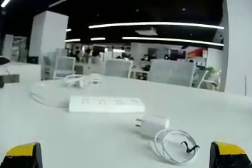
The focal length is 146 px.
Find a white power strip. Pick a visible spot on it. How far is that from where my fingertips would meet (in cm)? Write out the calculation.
Where the fingertips would meet: pixel (138, 142), depth ≈ 12.8 cm
White power strip: pixel (107, 104), depth ≈ 36.6 cm
Ahead = object depth − fingertip depth = 36.6 − 12.8 = 23.8 cm
Right of the fingertips ≈ -5.9 cm
Down from the fingertips ≈ 0.0 cm
Total distance = √(ahead² + right² + down²) = √(23.8² + (-5.9)² + 0.0²) = 24.5 cm
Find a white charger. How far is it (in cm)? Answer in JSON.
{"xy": [153, 124], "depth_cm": 25.0}
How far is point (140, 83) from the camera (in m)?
0.979
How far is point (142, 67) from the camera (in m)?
3.092
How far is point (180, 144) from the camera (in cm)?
23.0
